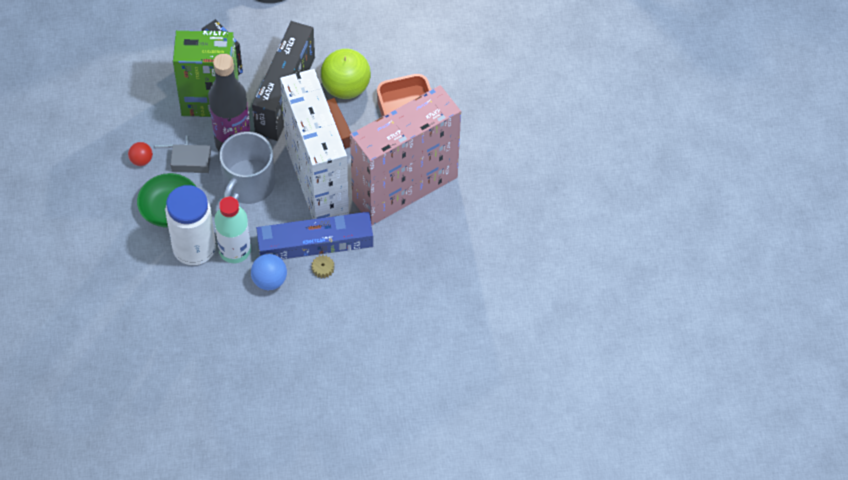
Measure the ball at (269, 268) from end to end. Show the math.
True size ~ 5.5 cm
Opposite edges: (269, 254), (269, 289)
Size in the image = 289 - 254 = 35 px
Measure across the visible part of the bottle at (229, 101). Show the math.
True size ~ 5.8 cm
Opposite edges: (209, 104), (246, 99)
Size in the image = sqrt((246 - 209)**2 + (104 - 99)**2) = 37 px
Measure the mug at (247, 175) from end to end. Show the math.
True size ~ 11.4 cm
Opposite edges: (244, 132), (250, 203)
Size in the image = sqrt((250 - 244)**2 + (203 - 132)**2) = 71 px
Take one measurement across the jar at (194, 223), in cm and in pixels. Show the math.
True size ~ 6.5 cm
Opposite edges: (169, 228), (211, 221)
Size in the image = sqrt((211 - 169)**2 + (228 - 221)**2) = 43 px
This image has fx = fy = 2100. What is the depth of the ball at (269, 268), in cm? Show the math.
Depth = focal length * true size / size in the image = 2100 * 5.5 / 35 = 330.0 cm
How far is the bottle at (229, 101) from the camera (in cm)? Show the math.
Depth = focal length * true size / size in the image = 2100 * 5.8 / 37 = 329.2 cm
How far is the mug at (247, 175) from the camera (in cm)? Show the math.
Depth = focal length * true size / size in the image = 2100 * 11.4 / 71 = 337.2 cm
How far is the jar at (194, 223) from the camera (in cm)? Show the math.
Depth = focal length * true size / size in the image = 2100 * 6.5 / 43 = 317.4 cm
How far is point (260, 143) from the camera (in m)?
3.367
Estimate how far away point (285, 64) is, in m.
3.410
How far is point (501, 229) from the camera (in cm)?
336.9
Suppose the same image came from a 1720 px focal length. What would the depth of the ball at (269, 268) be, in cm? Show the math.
Depth = focal length * true size / size in the image = 1720 * 5.5 / 35 = 270.3 cm
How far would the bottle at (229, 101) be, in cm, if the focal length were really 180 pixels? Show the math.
Depth = focal length * true size / size in the image = 180 * 5.8 / 37 = 28.2 cm
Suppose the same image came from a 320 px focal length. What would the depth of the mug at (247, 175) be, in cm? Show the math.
Depth = focal length * true size / size in the image = 320 * 11.4 / 71 = 51.4 cm
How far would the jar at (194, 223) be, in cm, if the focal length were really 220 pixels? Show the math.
Depth = focal length * true size / size in the image = 220 * 6.5 / 43 = 33.3 cm
